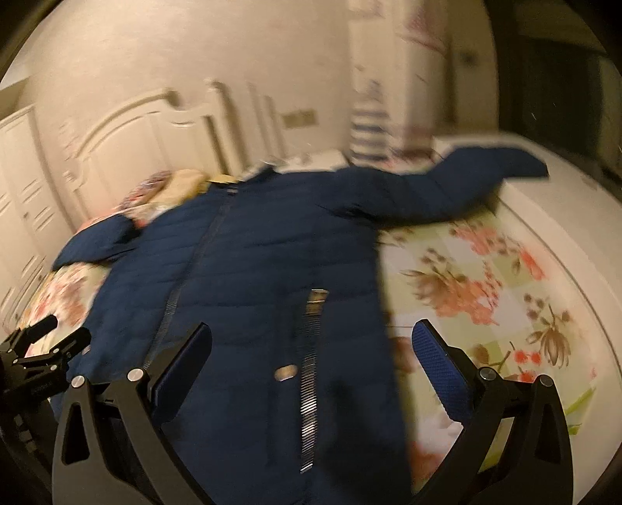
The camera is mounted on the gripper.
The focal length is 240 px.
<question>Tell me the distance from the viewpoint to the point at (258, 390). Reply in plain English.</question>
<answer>181 millimetres, roughly.</answer>
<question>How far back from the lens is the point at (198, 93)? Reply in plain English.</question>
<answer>943 millimetres or so.</answer>
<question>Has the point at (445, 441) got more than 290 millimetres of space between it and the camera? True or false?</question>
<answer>false</answer>
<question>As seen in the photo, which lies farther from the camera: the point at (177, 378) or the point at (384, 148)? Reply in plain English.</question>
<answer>Looks like the point at (384, 148).</answer>
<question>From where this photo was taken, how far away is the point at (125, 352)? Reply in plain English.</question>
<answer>Looks like 222 millimetres.</answer>
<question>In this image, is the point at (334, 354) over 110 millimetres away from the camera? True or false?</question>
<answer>true</answer>
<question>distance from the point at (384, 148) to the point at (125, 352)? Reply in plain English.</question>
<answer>Straight line: 984 millimetres.</answer>
